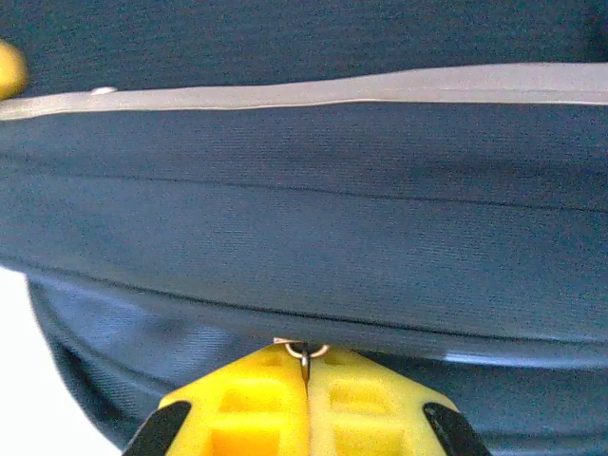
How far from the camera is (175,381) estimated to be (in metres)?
0.110

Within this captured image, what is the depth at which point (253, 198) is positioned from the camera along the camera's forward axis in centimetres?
9.8

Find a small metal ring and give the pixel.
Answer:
(304, 355)

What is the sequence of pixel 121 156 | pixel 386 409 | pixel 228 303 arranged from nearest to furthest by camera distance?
1. pixel 386 409
2. pixel 228 303
3. pixel 121 156

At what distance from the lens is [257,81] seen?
0.383 ft

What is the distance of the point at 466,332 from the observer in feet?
0.247

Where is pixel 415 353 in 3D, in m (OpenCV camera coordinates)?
(0.024, 0.026, 0.077)

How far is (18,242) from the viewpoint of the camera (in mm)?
111

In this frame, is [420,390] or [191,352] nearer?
[420,390]

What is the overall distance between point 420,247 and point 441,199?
0.046 feet

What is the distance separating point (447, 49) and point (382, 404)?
0.093 m

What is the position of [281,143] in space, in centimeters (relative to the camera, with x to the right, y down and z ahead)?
(-0.5, -2.2, 9.9)

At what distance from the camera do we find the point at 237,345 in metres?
0.101

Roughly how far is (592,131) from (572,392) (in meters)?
0.060

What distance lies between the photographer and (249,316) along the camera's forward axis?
0.085 metres

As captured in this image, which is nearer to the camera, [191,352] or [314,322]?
[314,322]

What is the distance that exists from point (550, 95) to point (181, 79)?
10.6cm

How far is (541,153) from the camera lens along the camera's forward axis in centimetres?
8.7
